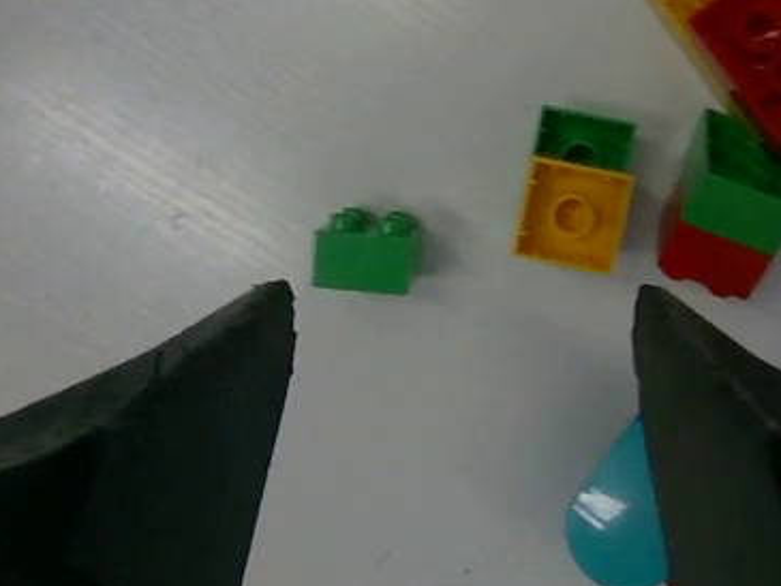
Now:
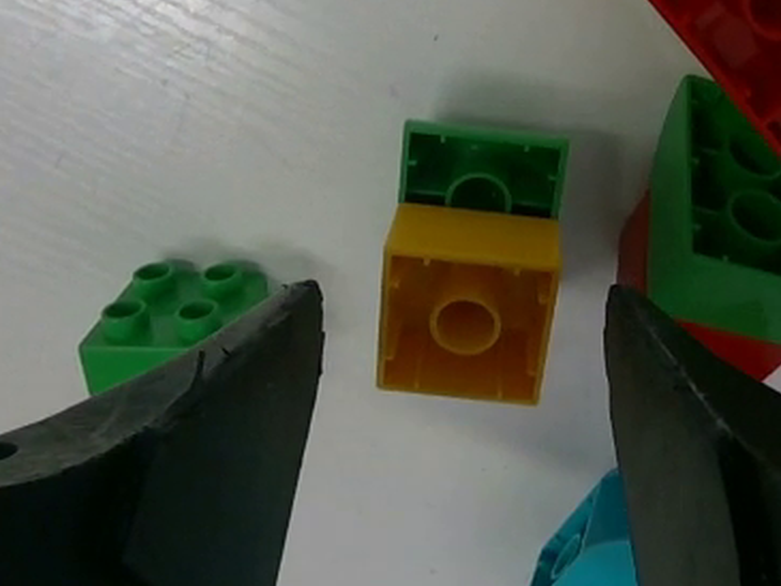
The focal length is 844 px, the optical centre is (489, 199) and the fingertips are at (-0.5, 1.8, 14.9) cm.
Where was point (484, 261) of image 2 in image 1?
[588, 171]
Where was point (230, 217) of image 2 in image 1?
[406, 179]
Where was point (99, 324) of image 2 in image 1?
[328, 221]
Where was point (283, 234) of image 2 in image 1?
[439, 195]
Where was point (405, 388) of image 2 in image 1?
[530, 255]
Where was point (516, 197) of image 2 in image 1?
[602, 156]
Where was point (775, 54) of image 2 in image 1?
[755, 61]
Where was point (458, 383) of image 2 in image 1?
[564, 254]
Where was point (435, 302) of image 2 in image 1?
[556, 198]
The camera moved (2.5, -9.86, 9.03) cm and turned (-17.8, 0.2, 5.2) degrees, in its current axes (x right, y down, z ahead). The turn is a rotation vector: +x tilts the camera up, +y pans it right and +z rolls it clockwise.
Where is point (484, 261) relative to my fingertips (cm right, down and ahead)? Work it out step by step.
In image 1: (588, 171)
Lens distortion: small
Without the rotation = (588, 171) rotated by (17.8, -0.2, -5.2) degrees = (576, -112)
Disparity in y = -112 − 261 = -373 px
Pixels from centre = -112 − 199 = -311 px
Depth = (focal length × move down − pixels from centre × move ahead) ÷ disparity = (844 × (-9.86) − (-311) × 9.03) ÷ (-373) = (-8321.84 − (-2808.33)) ÷ (-373) = -5513.51 ÷ (-373) = 14.8 cm
Right of the camera = (x − centre x) × depth ÷ focal length = (484 − 489) × 14.8 ÷ 844 = -0.1 cm
Down from the camera = (y − centre y) × depth ÷ focal length = (261 − 199) × 14.8 ÷ 844 = 1.1 cm
Offset = (right, down, depth) − fingertips = (-0.1, 1.1, 14.8) − (-0.5, 1.8, 14.9) = (0.4, -0.7, -0.1) cm
Would the fingertips close on that exact spot? maybe
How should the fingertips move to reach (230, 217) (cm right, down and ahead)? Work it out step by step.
In image 1: (406, 179)
Lens distortion: small
Without the rotation = (406, 179) rotated by (17.8, -0.2, -5.2) degrees = (384, -85)
Disparity in y = -85 − 217 = -302 px
Pixels from centre = -85 − 199 = -284 px
Depth = (focal length × move down − pixels from centre × move ahead) ÷ disparity = (844 × (-9.86) − (-284) × 9.03) ÷ (-302) = (-8321.84 − (-2564.52)) ÷ (-302) = -5757.32 ÷ (-302) = 19.1 cm
Right of the camera = (x − centre x) × depth ÷ focal length = (230 − 489) × 19.1 ÷ 844 = -5.9 cm
Down from the camera = (y − centre y) × depth ÷ focal length = (217 − 199) × 19.1 ÷ 844 = 0.4 cm
Offset = (right, down, depth) − fingertips = (-5.9, 0.4, 19.1) − (-0.5, 1.8, 14.9) = (-5.4, -1.4, 4.2) cm
Would the fingertips close on that exact spot? no
